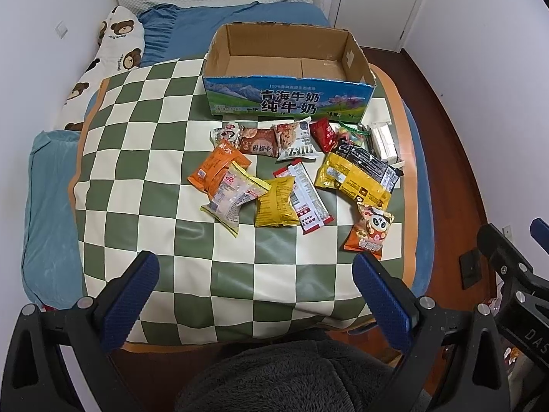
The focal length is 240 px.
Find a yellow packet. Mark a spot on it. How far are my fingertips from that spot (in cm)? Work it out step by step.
Where the fingertips would meet: at (253, 245), depth: about 13.1 cm
Yellow packet: at (276, 203), depth: about 43.0 cm
Forward = object depth - fingertip depth = 43.0 - 13.1 = 29.9 cm
Right of the fingertips: about 4.3 cm
Down from the fingertips: about 0.2 cm
Straight-line distance = sqrt(forward^2 + right^2 + down^2) = sqrt(29.9^2 + 4.3^2 + 0.2^2) = 30.2 cm
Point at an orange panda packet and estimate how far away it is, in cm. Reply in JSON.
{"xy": [369, 228], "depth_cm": 39.9}
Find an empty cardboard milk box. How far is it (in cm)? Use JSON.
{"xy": [288, 70], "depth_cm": 57.2}
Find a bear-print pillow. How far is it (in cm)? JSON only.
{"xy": [115, 45], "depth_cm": 105.3}
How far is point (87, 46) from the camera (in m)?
0.988
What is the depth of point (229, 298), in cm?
41.2
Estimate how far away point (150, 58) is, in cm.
113.1
